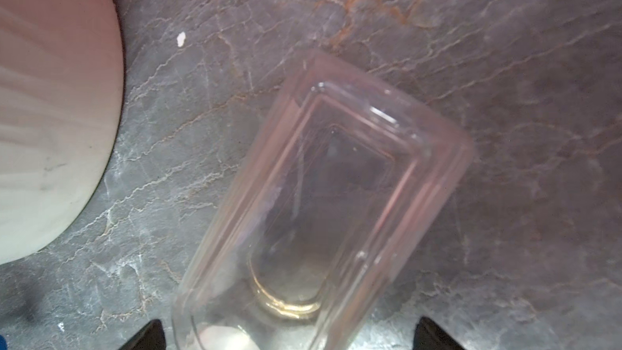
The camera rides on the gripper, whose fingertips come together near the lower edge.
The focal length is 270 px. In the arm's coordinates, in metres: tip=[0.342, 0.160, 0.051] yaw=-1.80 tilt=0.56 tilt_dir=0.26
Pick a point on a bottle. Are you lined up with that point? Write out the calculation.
Bottle: pixel (351, 171)
Where the gripper would land: (304, 294)
Offset right in the picture ~ 0.023 m
Offset up in the picture ~ 0.057 m
Picture right, in the arm's axes = (cos(yaw), sin(yaw)) = (cos(-1.80), sin(-1.80)) = (-0.227, -0.974)
Picture up, in the arm's axes = (-sin(yaw), cos(yaw)) = (0.974, -0.227)
Move = offset right * picture right + offset up * picture up = 0.023 * (-0.227, -0.974) + 0.057 * (0.974, -0.227) = (0.050, -0.035) m
Goal = tip + move = (0.342, 0.160) + (0.050, -0.035) = (0.392, 0.125) m
Length of the move = sqrt(0.050**2 + (-0.035)**2) = 0.061 m
Lined up (within 0.02 m)? 0.061 >= 0.02, so no
